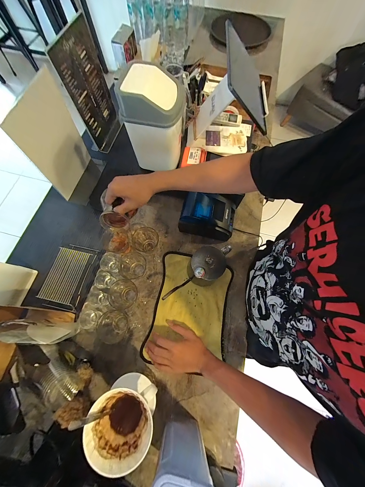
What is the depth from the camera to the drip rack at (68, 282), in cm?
53.2
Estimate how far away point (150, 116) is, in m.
0.412
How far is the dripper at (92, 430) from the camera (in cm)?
33.4
